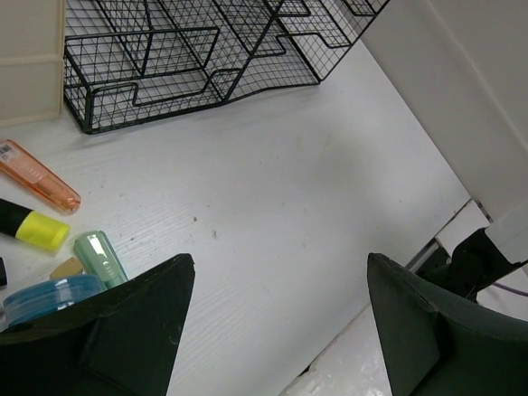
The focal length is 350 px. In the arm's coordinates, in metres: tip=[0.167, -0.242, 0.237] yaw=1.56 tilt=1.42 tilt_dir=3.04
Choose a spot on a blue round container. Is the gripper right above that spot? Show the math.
Blue round container: at (50, 294)
Where the gripper would land: (159, 346)
Error right in the picture ≈ -0.091 m
Error up in the picture ≈ 0.018 m
Picture right, in the arm's axes = (cos(yaw), sin(yaw)) = (cos(1.56), sin(1.56)) = (0.011, 1.000)
Picture up, in the arm's axes = (-sin(yaw), cos(yaw)) = (-1.000, 0.011)
Move = error right · picture right + error up · picture up = -0.091 · (0.011, 1.000) + 0.018 · (-1.000, 0.011) = (-0.019, -0.091) m
Target = tip + move = (0.167, -0.242) + (-0.019, -0.091) = (0.148, -0.333) m
Length of the move = √((-0.019)² + (-0.091)²) = 0.093 m
Lined up (within 0.02 m)? 0.093 ≥ 0.02, so no
